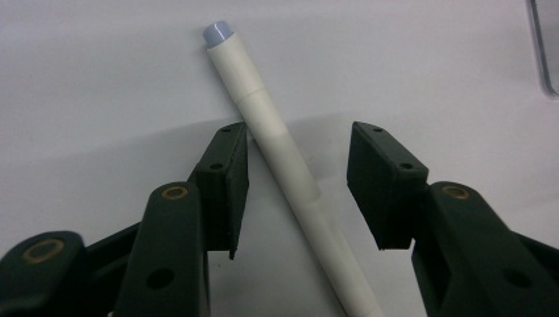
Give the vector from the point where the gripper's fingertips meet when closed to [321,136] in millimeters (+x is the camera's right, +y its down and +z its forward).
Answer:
(13, -5, 15)

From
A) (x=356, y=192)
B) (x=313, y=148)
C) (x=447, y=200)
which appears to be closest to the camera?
(x=447, y=200)

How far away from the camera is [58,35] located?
104 millimetres

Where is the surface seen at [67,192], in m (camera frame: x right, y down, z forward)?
(-0.076, 0.012, 0.102)

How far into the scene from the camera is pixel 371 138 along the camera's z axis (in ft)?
0.296

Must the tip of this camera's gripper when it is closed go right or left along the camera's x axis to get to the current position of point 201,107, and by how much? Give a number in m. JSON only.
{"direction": "left", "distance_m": 0.036}

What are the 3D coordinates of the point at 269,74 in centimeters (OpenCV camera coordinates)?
(-0.4, -3.5, 11.9)

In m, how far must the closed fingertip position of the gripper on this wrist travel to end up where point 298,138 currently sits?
0.014

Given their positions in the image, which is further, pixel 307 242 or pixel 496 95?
pixel 496 95

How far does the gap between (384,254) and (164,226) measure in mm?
100

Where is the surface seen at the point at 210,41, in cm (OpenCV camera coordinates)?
(-2.6, -4.4, 10.7)

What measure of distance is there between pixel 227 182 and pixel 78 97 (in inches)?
2.90

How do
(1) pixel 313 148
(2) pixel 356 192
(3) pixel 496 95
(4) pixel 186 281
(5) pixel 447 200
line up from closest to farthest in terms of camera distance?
(4) pixel 186 281 → (5) pixel 447 200 → (2) pixel 356 192 → (1) pixel 313 148 → (3) pixel 496 95

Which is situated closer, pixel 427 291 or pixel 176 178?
pixel 427 291

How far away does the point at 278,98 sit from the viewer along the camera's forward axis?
12.0cm

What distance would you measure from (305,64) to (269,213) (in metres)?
0.065

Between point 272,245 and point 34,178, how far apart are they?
8.9 cm

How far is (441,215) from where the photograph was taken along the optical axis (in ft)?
0.216

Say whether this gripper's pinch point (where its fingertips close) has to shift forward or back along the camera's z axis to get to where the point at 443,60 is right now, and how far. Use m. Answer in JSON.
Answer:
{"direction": "forward", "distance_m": 0.030}

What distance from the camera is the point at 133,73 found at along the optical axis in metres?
0.108

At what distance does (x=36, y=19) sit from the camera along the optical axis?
0.336 feet

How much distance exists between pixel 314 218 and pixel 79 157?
0.090 metres

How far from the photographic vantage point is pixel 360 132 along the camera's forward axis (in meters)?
0.095

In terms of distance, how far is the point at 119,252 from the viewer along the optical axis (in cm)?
6.9

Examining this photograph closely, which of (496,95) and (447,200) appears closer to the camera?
(447,200)

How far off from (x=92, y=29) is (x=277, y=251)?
11.1 cm

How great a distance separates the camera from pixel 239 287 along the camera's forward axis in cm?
11.2
